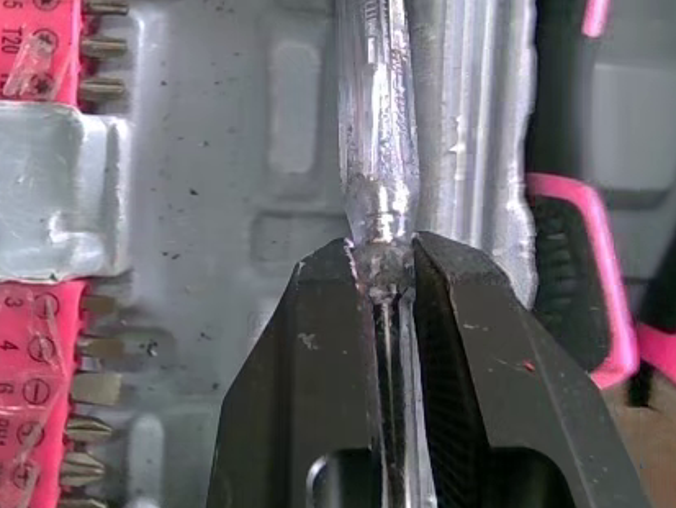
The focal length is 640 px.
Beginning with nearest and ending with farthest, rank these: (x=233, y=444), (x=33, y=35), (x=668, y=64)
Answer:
(x=233, y=444), (x=33, y=35), (x=668, y=64)

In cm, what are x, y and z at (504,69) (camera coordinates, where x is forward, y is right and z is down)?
(11.6, 3.1, -3.4)

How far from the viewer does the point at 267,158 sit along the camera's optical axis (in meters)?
0.124

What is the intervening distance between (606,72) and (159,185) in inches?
3.63

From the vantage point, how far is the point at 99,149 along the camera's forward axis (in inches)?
4.50

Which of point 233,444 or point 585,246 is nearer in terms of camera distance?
point 233,444

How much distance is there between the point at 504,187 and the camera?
0.118m

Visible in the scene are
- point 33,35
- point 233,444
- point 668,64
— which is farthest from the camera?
point 668,64

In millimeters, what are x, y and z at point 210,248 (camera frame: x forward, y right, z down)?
(126, -25, -1)

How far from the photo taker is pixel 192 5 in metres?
0.120

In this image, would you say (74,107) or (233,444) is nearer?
(233,444)

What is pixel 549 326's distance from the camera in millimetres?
127

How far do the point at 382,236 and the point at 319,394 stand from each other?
0.041 m

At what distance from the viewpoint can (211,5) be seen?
0.121 metres

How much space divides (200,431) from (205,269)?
0.105 feet

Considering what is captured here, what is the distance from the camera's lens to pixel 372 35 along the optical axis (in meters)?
0.111

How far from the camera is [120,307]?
12.4 cm

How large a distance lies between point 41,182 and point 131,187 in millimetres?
16

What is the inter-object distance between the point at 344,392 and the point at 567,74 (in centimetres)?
8.6

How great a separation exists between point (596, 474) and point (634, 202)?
8.8 cm

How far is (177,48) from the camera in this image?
0.121 metres

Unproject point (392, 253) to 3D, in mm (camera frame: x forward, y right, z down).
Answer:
(97, 8, 0)
